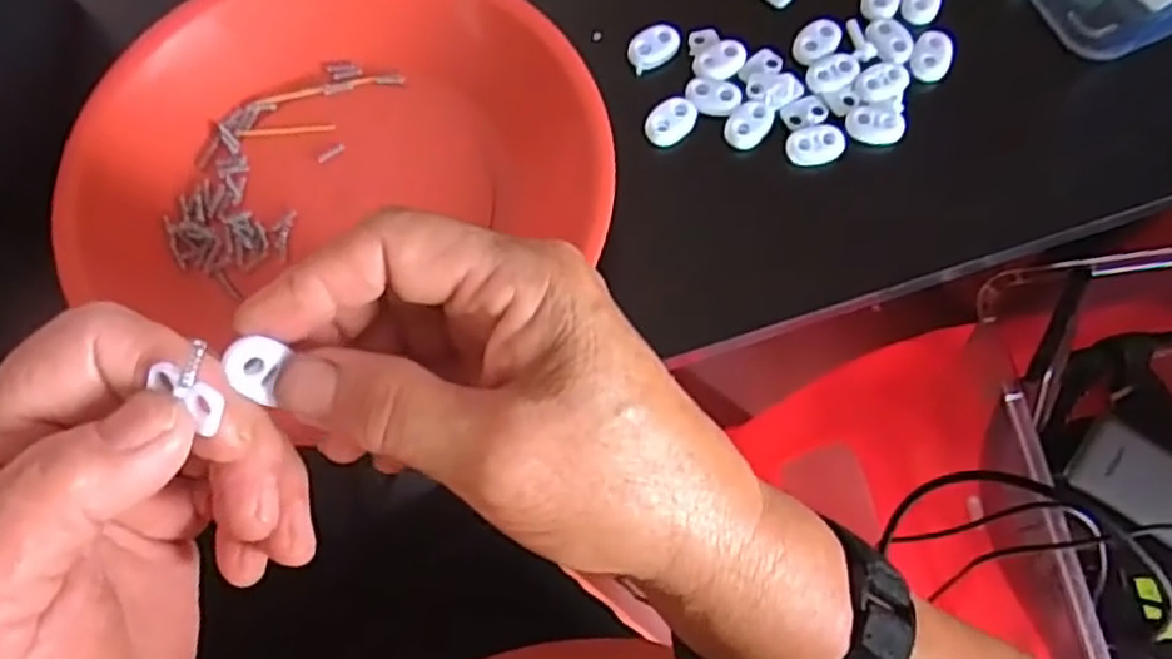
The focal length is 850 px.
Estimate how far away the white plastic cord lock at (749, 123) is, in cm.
33.9
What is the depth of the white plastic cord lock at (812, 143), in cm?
33.6
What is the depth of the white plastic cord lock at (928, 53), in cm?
34.7
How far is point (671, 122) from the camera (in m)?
0.34
